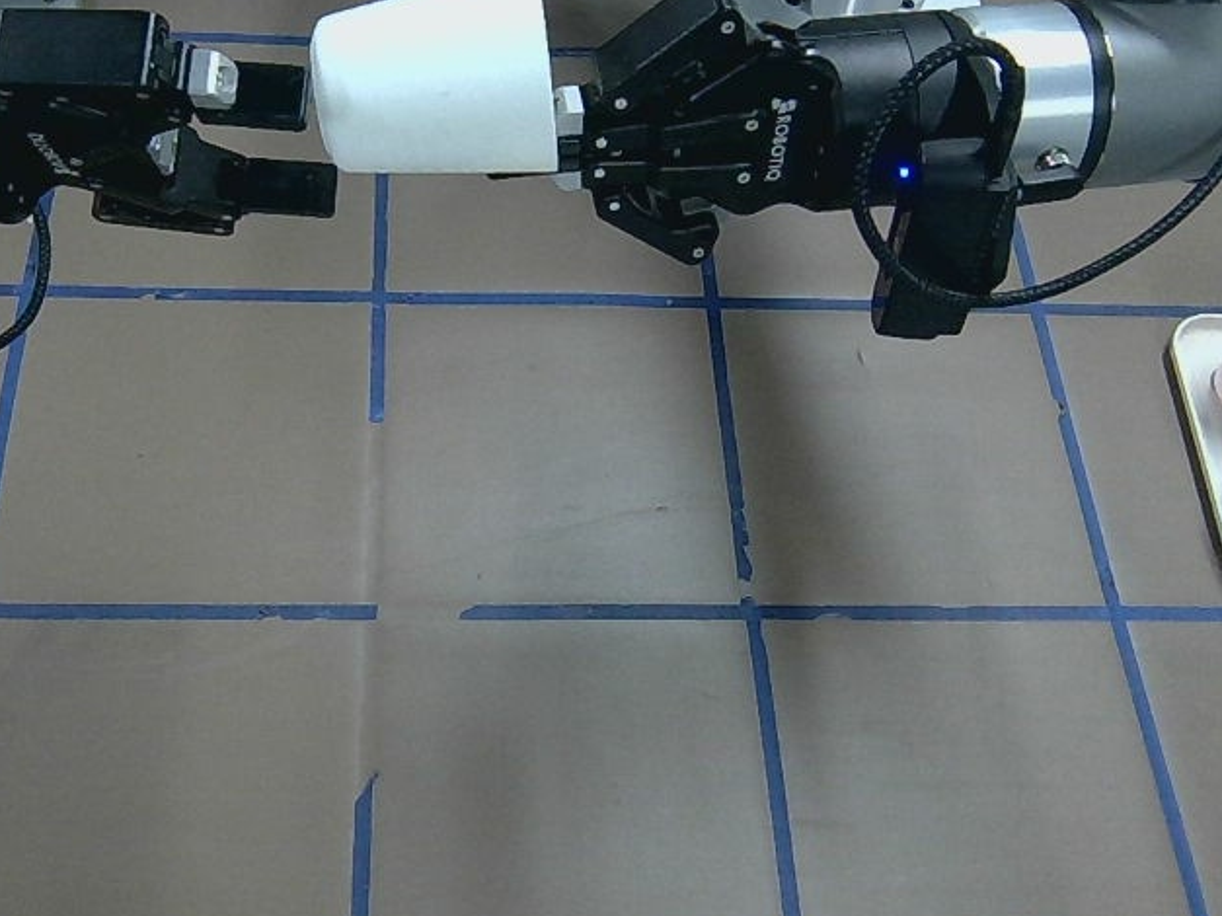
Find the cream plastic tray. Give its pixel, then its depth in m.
(1221, 443), 0.938 m
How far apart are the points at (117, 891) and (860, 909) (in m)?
0.42
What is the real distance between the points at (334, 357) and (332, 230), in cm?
10.9
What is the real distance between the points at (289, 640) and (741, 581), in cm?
28.9
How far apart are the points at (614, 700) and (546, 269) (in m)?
0.32
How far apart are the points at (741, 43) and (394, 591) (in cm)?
46.1
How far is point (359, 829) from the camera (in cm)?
78.7
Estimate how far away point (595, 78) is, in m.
0.52
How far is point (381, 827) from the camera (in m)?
0.79
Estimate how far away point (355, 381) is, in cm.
93.7
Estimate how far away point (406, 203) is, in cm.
101.0
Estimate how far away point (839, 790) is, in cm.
80.6
